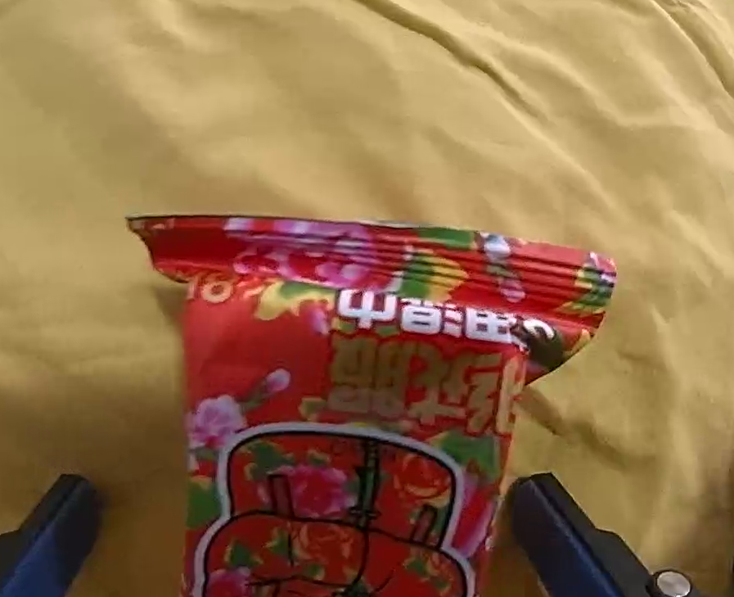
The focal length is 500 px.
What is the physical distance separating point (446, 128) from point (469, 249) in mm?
21

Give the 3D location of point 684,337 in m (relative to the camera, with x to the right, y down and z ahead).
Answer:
(0.059, 0.006, 0.079)

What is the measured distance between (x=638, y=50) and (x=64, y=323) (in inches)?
4.64

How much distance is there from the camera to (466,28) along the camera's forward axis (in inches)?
3.10

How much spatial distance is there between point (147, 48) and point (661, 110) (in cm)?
9.6

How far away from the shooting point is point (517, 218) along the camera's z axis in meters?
0.077

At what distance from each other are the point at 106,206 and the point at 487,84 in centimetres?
6.5

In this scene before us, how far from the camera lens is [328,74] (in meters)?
0.075

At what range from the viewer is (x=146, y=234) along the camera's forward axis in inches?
2.68

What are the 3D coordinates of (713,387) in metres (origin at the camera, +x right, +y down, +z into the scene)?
(0.068, 0.016, 0.079)

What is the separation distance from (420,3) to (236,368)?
0.069 meters

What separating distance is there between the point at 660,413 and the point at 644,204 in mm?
37

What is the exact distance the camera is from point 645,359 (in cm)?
7.8

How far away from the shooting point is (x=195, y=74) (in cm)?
7.3

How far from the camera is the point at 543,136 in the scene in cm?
7.9

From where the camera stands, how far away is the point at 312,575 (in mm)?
63

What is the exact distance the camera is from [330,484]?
63mm

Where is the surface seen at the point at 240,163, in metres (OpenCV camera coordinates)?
(-0.019, -0.020, 0.072)
